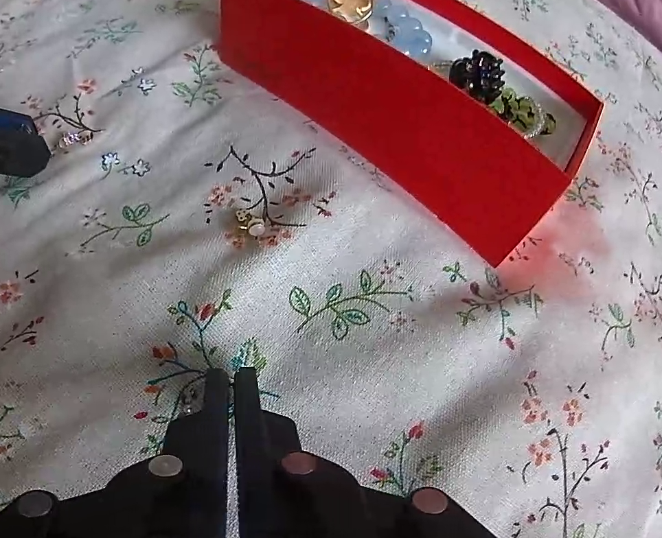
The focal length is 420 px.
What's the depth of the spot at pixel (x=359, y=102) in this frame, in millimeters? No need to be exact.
Looks like 170 mm.
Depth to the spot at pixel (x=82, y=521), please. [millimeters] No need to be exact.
Approximately 56 mm.
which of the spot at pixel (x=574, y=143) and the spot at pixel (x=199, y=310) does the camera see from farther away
Probably the spot at pixel (x=574, y=143).
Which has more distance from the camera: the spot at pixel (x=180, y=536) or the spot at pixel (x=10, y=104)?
The spot at pixel (x=10, y=104).
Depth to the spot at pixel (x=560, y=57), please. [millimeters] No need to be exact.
That's 284 mm.
